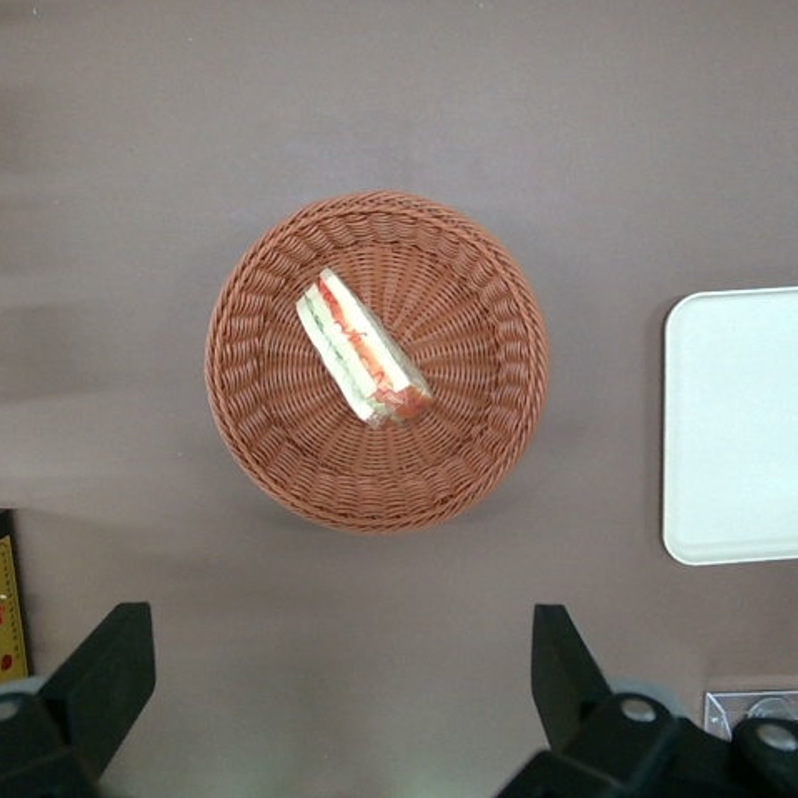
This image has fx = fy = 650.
Query: how far ahead along the gripper direction is the sandwich
Measure in cm. Leave out the unit.
Result: 34.9
Query: In this image, how far are the gripper's fingertips from the basket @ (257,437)? Measure in cm. Leave out the unit.
Result: 43.7
Query: The sandwich - up or down from the gripper's centerline in the wrist image?
Result: up
